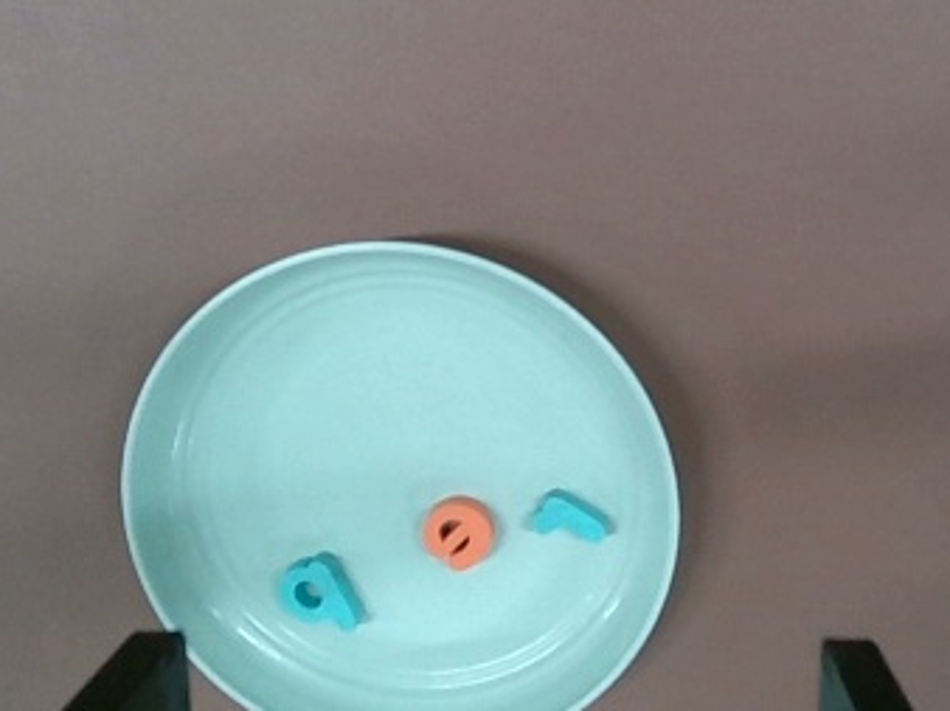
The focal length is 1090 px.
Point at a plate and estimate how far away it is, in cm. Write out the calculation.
Location: (363, 383)
Edge pixels: (125, 500), (675, 500)
Size in pixels = 675 - 125 = 550 px
Actual size ≈ 19.6 cm
Distance = focal length · actual size / size in pixels = 1090 · 19.6 / 550 = 38.8 cm
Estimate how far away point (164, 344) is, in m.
0.398
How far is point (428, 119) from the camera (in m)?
0.373
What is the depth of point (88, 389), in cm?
40.4
